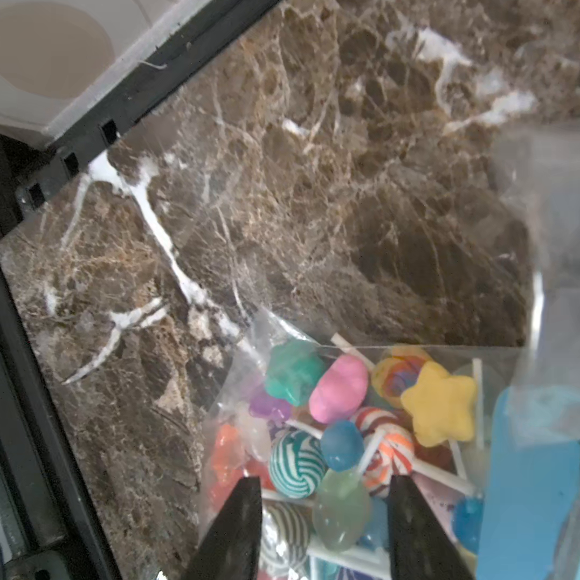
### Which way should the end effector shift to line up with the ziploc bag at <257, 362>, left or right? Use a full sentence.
From the hand's current position, the ziploc bag at <257, 362> is to the left.

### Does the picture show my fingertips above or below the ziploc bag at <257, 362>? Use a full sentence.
In the picture, the fingertips are below the ziploc bag at <257, 362>.

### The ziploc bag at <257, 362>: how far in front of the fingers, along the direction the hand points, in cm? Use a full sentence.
In the gripper's forward direction, the gap from the tips to the ziploc bag at <257, 362> measures 5.1cm.

